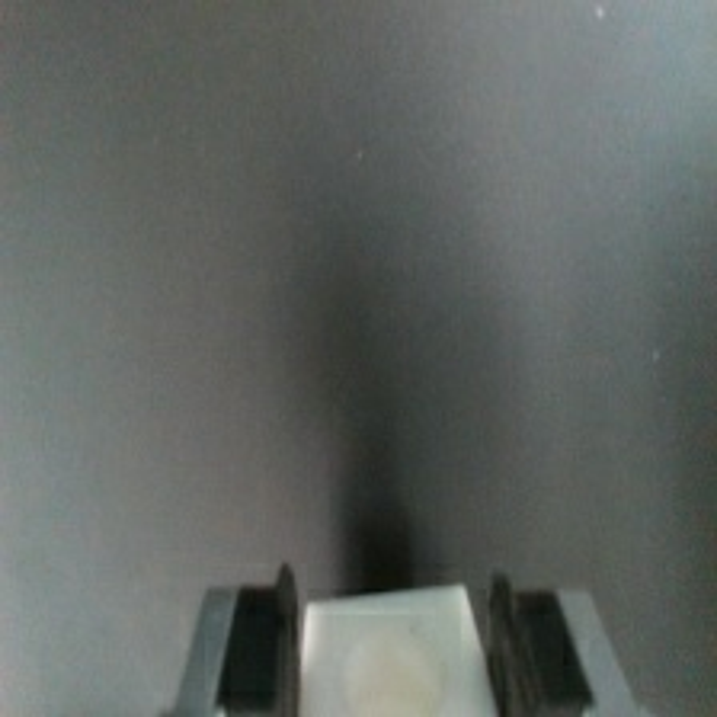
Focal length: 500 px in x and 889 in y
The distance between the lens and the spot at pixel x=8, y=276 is 100 millimeters.
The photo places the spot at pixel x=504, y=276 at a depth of 100 millimeters.
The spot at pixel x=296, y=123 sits 97 millimeters from the camera.
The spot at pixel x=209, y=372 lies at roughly 102 millimeters from the camera.
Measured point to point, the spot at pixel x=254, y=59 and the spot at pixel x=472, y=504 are 66 millimeters apart.
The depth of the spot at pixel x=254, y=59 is 96 millimeters.
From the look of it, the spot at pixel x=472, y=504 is 105 millimeters from the camera.
